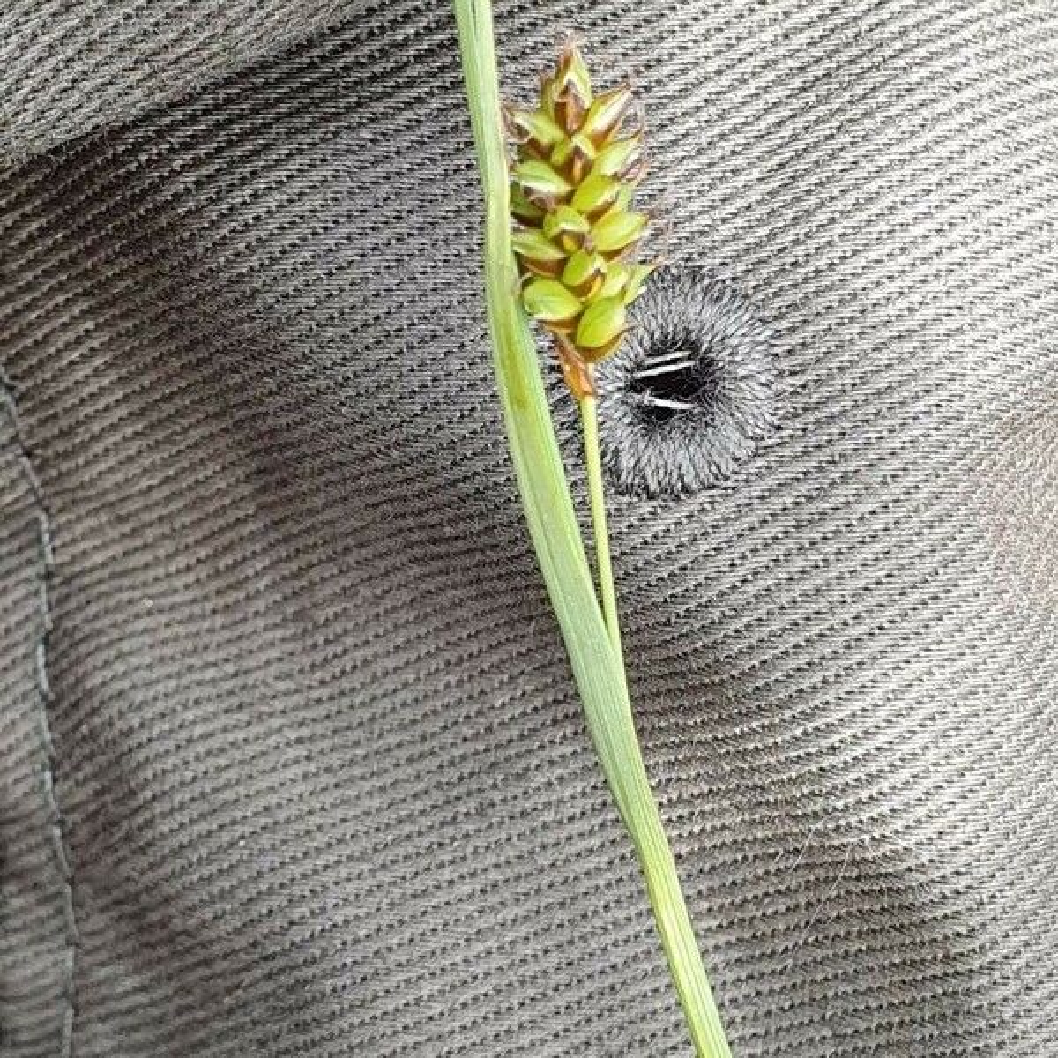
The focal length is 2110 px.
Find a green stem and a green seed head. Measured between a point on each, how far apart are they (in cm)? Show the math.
Green stem: pixel (598, 517), depth: about 8.7 cm
Green seed head: pixel (579, 214), depth: about 8.3 cm
Gap across the image: about 1.2 cm
Depth gap = 8.7 - 8.3 = 0.4 cm
Distance = sqrt(gap across the image^2 + depth gap^2) = sqrt(1.2^2 + 0.4^2) = 1.3 cm
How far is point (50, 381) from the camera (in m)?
0.13
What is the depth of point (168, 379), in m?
0.13
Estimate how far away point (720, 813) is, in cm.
12.7
